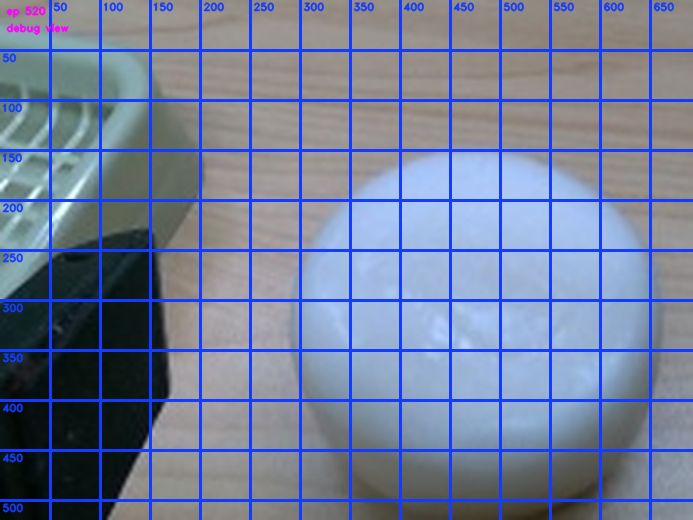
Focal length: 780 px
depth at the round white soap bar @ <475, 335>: 125 millimeters
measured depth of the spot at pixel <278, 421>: 164 millimeters
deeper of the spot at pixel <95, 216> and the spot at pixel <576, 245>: the spot at pixel <95, 216>
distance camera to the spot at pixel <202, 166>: 204 millimeters
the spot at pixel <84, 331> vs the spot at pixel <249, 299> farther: the spot at pixel <249, 299>
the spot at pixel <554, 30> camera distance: 214 millimeters
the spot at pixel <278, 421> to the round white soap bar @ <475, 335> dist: 57 millimeters
